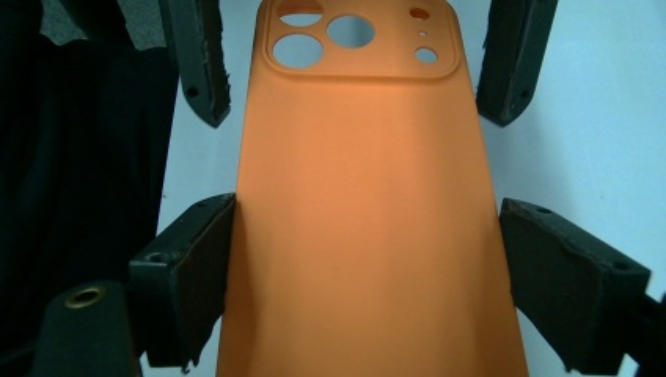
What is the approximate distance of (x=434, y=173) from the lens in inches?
3.61

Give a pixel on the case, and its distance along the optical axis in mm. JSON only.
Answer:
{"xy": [362, 195], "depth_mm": 89}

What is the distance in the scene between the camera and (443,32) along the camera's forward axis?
0.365 feet

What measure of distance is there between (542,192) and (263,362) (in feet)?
0.617

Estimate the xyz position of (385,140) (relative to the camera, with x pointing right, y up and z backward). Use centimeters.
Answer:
(1.5, 1.3, -9.5)

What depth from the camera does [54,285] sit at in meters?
0.248

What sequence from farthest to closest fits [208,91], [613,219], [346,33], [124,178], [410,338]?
1. [124,178]
2. [346,33]
3. [613,219]
4. [208,91]
5. [410,338]

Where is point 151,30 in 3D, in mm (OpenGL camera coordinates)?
(-467, 407, -875)

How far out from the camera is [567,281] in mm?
64

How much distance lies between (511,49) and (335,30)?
6.02 inches

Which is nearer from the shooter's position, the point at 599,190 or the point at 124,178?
the point at 599,190

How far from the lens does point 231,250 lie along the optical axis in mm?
83

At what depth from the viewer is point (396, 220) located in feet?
0.284

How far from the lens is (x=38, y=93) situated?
25.9 cm

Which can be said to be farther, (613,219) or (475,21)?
(475,21)

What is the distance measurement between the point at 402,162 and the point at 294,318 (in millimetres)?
48

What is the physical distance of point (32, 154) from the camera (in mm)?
241
